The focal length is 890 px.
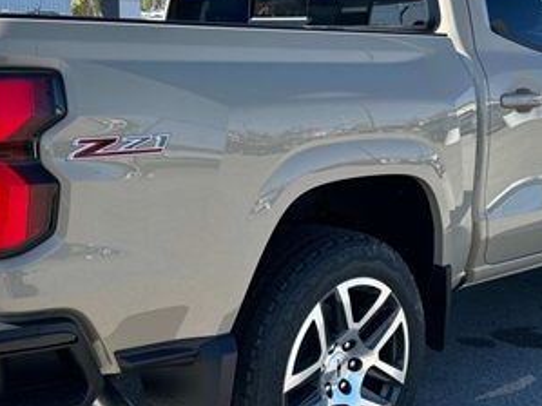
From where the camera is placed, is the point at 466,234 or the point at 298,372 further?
the point at 466,234

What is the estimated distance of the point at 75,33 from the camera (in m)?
2.18

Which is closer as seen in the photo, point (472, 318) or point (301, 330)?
point (301, 330)

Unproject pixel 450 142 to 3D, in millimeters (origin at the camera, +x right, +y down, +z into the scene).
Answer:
(648, -221, 3232)

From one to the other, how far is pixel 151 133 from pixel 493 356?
2637mm

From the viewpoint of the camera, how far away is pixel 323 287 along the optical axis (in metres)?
2.84

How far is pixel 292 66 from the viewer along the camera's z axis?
2701 mm

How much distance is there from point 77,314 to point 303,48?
3.54ft

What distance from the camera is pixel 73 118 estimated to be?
7.12 ft

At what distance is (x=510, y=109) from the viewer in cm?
348

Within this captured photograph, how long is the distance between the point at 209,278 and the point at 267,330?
313 millimetres

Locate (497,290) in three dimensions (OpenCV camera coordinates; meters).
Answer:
(1.36, 0.52, 5.39)

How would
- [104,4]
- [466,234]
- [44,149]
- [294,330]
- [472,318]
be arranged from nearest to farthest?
[44,149]
[294,330]
[466,234]
[472,318]
[104,4]

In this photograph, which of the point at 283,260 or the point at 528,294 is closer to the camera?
the point at 283,260

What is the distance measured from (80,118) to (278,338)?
97 centimetres

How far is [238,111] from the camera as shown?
2.51 m

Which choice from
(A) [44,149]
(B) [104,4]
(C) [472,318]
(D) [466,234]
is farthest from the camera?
(B) [104,4]

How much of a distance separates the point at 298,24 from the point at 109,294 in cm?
200

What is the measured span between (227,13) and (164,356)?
2.36 m

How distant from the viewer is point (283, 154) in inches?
104

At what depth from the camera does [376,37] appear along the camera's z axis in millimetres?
3009

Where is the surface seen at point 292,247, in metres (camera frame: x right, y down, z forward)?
(0.07, 0.14, 2.88)

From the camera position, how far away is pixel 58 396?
7.56ft
